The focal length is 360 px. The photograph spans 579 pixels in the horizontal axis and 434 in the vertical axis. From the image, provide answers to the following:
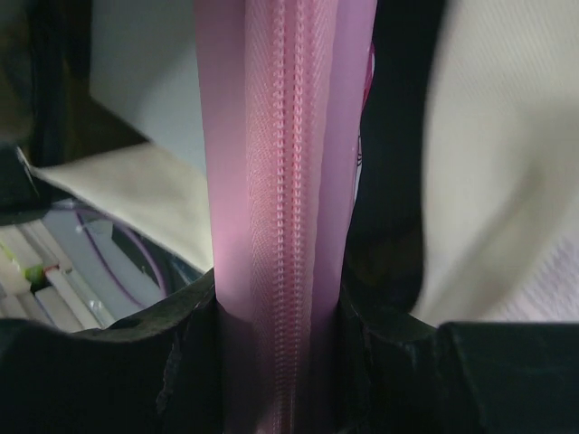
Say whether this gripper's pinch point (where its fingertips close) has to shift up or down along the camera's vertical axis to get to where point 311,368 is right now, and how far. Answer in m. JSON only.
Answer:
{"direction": "down", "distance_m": 0.020}

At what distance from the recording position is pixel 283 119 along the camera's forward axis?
7.0cm

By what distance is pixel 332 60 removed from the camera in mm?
68

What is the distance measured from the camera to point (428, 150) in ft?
0.58

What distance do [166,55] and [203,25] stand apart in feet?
0.48

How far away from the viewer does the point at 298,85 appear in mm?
68

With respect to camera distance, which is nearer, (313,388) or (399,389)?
(399,389)

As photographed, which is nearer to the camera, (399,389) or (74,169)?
(399,389)

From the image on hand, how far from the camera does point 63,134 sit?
9.04 inches

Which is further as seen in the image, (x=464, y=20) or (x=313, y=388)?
(x=464, y=20)

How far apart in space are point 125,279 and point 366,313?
1.478ft

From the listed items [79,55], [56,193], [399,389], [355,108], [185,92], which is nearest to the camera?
[399,389]

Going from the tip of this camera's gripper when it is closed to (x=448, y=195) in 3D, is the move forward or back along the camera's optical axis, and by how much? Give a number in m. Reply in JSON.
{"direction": "forward", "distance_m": 0.033}

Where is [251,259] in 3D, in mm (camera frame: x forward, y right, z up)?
(80, -10, -10)

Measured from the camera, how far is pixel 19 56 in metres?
0.22

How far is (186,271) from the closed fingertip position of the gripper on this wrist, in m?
0.26

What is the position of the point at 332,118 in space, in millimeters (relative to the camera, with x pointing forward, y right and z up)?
(73, 7, 20)

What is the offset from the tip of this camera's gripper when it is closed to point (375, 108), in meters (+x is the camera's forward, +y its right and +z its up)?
(0.027, 0.045, 0.072)

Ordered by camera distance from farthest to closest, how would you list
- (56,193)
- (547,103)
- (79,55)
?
(56,193) > (79,55) > (547,103)

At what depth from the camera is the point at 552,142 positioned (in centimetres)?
15.8

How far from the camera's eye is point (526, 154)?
0.16 meters

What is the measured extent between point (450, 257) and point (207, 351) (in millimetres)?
151

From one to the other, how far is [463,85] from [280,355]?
5.68 inches

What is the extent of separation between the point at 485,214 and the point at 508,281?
4.4 cm

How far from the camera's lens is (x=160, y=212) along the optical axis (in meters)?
0.27

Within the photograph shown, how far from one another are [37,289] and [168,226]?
36.6 cm

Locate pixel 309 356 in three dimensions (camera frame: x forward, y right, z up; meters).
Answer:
(0.089, 0.003, -0.035)
